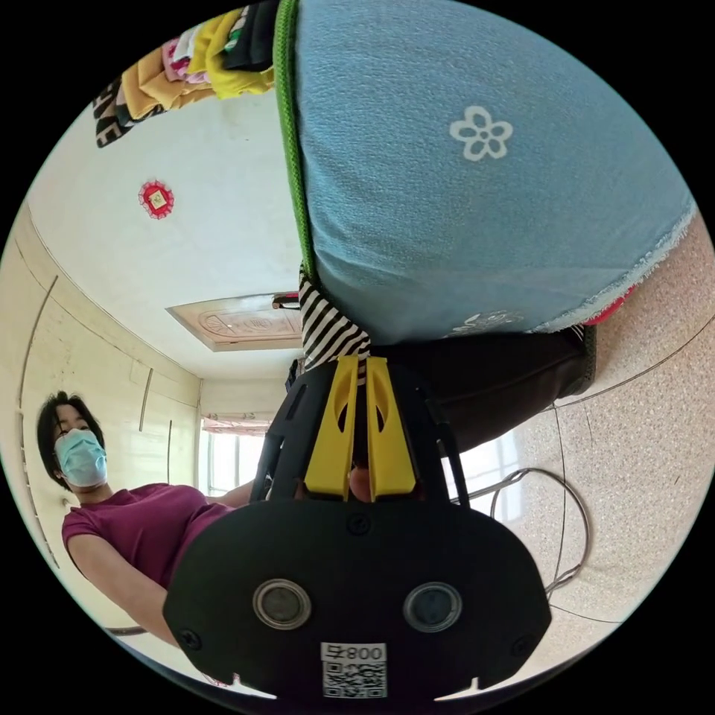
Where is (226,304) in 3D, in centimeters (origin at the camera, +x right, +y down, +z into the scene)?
(-133.9, -57.7, 178.8)

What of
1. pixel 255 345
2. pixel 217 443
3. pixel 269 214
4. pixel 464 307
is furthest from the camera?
pixel 217 443

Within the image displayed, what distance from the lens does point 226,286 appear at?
1545mm

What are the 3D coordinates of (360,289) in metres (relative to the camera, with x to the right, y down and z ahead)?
(0.001, -0.055, 0.152)

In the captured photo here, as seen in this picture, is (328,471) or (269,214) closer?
(328,471)

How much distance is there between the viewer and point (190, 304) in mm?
1670

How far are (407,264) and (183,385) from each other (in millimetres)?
4395

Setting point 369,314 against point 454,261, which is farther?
point 369,314

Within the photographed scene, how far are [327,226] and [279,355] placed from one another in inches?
118.24

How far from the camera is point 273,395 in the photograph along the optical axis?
3.565 metres

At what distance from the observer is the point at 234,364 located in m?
3.092

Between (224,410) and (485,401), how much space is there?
430.0cm

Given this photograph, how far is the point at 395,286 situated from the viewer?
142 millimetres

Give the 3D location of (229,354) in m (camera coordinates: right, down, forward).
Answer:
(-1.922, -0.118, 2.729)

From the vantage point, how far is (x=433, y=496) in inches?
2.17

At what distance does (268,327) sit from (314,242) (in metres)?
2.456

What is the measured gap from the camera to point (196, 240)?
103.9 cm

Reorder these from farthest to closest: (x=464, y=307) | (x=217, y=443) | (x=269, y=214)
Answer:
(x=217, y=443) > (x=269, y=214) > (x=464, y=307)

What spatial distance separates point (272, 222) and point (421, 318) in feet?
4.452

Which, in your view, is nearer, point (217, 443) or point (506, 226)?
point (506, 226)

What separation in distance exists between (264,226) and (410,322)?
137.8cm

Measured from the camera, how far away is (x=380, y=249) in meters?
0.113

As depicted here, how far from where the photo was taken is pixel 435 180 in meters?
0.067
